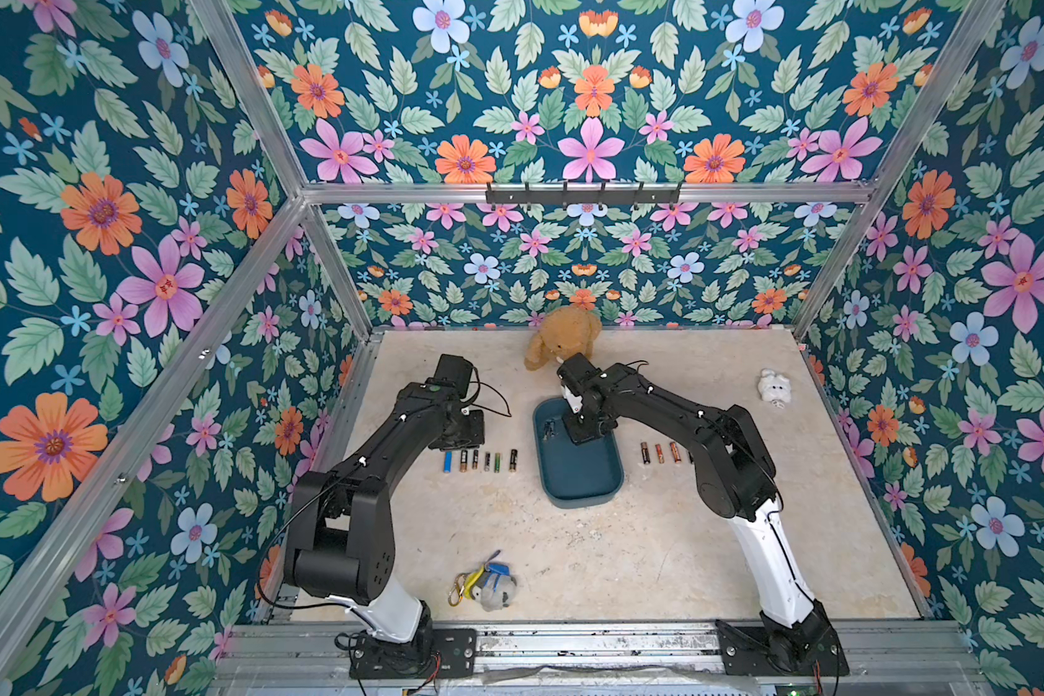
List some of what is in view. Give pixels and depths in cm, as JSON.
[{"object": "brown teddy bear", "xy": [562, 329], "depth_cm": 98.2}]
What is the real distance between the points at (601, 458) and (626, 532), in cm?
16.1
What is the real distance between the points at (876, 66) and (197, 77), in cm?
112.0
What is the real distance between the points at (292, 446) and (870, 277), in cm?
130.5
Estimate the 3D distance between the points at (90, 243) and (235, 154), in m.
0.323
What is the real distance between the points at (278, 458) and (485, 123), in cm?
77.7
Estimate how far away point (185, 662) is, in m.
0.689
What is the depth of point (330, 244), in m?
1.046
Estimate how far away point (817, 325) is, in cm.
120.0
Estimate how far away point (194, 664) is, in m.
0.707
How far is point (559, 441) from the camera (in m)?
1.005
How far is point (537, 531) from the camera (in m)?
0.889
